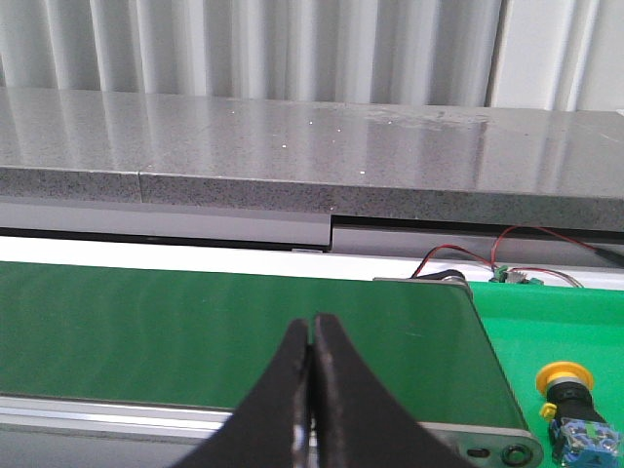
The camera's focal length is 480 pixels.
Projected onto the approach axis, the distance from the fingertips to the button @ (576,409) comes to 14.2 cm.
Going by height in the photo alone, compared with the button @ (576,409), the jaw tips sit higher.
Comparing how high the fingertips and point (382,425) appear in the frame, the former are higher.
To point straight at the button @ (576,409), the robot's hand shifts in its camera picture down.
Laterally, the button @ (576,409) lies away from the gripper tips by 16.6 cm right.
